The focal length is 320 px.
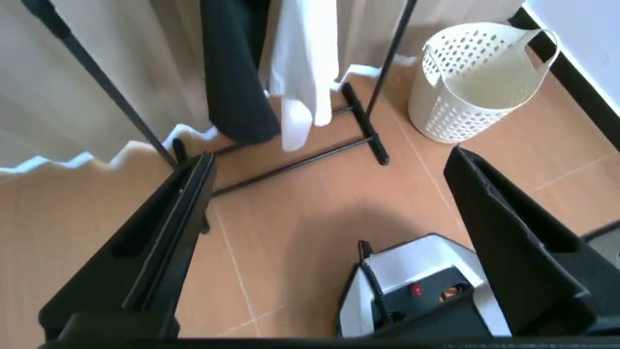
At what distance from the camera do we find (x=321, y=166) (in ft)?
4.122

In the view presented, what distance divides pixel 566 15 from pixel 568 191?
2.405ft

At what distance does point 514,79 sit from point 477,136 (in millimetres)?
254

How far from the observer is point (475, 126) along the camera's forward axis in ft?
3.602

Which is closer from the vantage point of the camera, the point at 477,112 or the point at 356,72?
the point at 477,112

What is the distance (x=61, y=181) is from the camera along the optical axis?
1.172 metres

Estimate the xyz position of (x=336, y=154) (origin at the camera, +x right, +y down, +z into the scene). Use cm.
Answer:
(12.1, -8.9, 127.6)

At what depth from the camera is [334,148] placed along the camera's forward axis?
1275 mm

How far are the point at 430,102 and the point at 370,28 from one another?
0.348 m

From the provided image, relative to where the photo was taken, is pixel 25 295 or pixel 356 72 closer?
pixel 25 295

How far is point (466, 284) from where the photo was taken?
2.918ft

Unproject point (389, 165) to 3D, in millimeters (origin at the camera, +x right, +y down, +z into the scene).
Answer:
(334, -45, 1260)

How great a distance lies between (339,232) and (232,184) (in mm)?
449

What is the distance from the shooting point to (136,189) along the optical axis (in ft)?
3.881

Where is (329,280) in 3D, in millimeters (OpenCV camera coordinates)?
(80, 362, 1087)

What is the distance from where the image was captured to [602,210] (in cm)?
119.6

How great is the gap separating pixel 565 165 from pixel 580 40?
51.8 centimetres

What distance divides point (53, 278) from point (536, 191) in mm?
1789

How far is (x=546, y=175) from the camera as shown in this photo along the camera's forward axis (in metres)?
1.246

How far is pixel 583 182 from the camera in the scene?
48.81 inches
